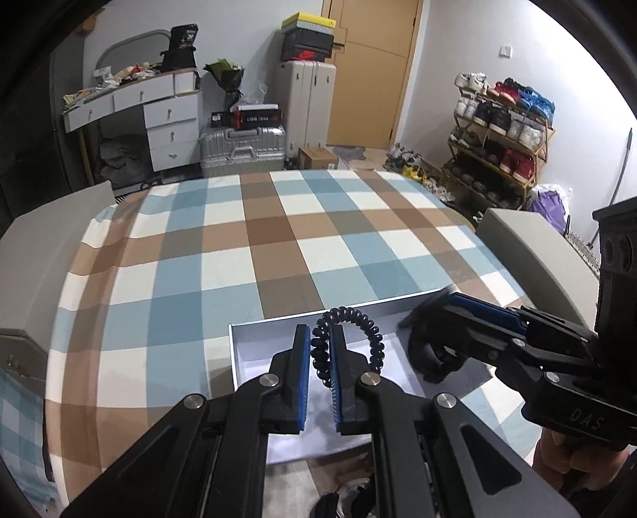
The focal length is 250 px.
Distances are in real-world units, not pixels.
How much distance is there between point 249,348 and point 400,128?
8.286ft

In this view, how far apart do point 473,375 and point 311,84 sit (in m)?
1.564

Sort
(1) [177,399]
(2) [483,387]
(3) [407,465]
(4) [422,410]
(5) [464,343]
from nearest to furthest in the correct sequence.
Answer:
(3) [407,465] < (4) [422,410] < (5) [464,343] < (1) [177,399] < (2) [483,387]

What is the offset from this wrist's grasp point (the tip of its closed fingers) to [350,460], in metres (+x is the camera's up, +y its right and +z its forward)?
(-0.114, 0.025, 0.021)

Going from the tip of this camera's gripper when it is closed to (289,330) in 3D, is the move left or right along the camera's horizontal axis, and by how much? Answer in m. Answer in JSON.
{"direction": "left", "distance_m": 0.022}

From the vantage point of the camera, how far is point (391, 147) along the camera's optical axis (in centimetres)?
215.0

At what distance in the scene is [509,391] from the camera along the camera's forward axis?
19.5cm

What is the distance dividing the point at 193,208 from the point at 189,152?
124.0cm

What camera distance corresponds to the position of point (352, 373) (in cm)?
8.5

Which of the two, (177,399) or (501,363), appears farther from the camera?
(177,399)

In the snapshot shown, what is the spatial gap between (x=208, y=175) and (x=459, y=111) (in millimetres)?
1569

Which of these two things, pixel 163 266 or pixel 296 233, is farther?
pixel 296 233

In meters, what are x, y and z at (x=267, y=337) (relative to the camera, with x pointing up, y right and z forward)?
(-0.049, -0.039, 0.178)

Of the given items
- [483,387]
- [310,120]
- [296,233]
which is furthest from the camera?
[310,120]

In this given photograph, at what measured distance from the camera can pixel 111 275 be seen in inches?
9.43

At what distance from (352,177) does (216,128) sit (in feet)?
3.494

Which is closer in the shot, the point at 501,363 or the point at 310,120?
the point at 501,363

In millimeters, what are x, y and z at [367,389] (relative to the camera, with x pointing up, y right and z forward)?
(-38, 16, 74)

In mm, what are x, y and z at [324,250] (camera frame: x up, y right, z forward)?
(29, 7, 321)

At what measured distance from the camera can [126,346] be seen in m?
0.186

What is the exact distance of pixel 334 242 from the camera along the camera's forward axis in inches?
13.23

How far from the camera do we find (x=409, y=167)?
1.604 metres

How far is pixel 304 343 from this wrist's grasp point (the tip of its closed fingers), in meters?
0.027

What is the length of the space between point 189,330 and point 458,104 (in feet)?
5.717

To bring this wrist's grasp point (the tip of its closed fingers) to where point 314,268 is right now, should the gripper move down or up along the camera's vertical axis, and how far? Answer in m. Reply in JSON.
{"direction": "up", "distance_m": 0.040}

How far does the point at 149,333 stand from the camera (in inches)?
7.97

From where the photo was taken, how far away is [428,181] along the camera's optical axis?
1.483 metres
